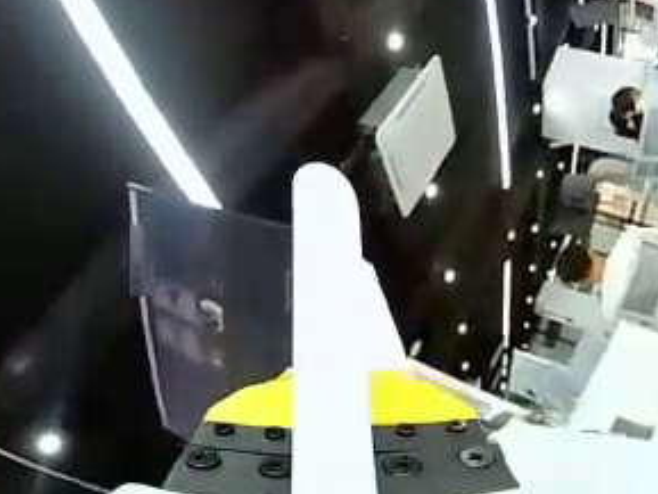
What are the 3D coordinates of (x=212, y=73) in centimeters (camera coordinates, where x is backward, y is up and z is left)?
(-233.4, 88.6, 61.3)

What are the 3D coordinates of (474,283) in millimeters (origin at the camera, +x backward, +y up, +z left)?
(-5657, -480, -1754)

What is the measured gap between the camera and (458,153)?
4323 millimetres

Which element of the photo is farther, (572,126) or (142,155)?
(572,126)

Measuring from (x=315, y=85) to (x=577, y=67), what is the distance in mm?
4631

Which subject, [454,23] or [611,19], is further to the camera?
[454,23]

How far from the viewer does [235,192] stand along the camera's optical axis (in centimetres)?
274.1

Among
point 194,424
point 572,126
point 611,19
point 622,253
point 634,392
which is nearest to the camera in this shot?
point 194,424

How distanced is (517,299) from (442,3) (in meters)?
4.959

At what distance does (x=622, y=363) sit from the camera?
156.9 centimetres

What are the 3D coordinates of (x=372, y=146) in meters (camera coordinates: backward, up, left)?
(-3.154, 0.667, -0.290)

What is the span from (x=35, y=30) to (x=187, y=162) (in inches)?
35.79

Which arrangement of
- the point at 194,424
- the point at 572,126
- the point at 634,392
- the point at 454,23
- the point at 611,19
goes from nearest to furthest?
the point at 194,424, the point at 634,392, the point at 611,19, the point at 454,23, the point at 572,126

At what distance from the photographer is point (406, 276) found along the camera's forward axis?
4316mm

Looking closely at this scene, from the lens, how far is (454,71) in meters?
3.945

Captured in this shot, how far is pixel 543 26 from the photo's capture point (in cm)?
510.8

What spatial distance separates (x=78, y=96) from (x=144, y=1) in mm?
545

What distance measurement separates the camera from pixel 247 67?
2473 millimetres

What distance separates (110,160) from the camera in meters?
2.116

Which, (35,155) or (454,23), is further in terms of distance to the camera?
(454,23)

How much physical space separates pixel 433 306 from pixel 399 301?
0.748m

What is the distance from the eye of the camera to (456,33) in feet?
12.420

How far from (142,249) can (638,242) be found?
220.9 centimetres
